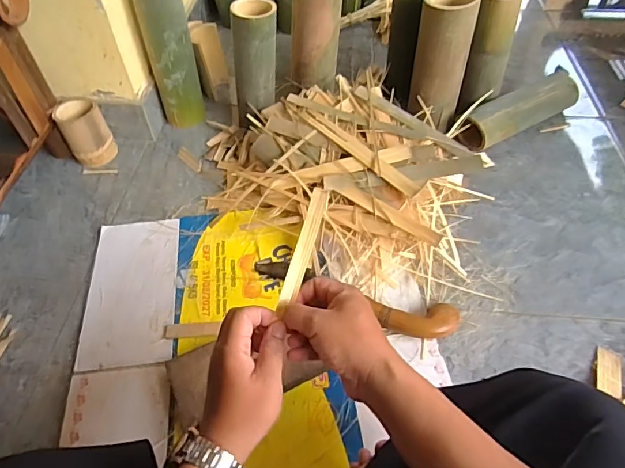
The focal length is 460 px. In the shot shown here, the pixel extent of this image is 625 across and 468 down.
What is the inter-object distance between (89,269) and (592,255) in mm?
881

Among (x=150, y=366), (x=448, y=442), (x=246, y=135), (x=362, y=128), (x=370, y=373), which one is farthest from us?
(x=246, y=135)

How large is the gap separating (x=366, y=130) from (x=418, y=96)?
16.5 cm

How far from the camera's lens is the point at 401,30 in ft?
3.15

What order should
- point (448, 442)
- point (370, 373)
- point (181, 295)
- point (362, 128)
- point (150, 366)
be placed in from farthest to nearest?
point (362, 128) → point (181, 295) → point (150, 366) → point (370, 373) → point (448, 442)

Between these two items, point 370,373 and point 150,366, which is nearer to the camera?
point 370,373

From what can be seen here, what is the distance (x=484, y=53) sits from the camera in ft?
3.02

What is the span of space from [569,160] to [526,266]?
1.052 ft

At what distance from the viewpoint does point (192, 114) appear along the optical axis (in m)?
1.02

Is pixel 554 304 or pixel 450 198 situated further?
pixel 450 198

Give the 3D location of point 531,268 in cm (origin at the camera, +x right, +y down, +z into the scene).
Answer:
(37.0, 5.5, 81.3)

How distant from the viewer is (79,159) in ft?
3.07

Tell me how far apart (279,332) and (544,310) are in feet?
1.65

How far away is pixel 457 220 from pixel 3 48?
85.8 centimetres

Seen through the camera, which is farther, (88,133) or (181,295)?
(88,133)

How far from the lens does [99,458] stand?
0.46m

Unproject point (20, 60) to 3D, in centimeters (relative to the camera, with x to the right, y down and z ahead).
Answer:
(-53.5, -31.8, 79.5)

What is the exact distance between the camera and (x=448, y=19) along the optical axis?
827mm

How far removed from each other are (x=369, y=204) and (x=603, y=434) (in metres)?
0.49

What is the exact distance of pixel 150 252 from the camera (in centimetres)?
82.1

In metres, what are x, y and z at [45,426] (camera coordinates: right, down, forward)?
(-0.376, 0.267, 0.661)

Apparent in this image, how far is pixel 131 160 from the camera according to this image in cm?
97.6

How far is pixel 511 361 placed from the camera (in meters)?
0.71
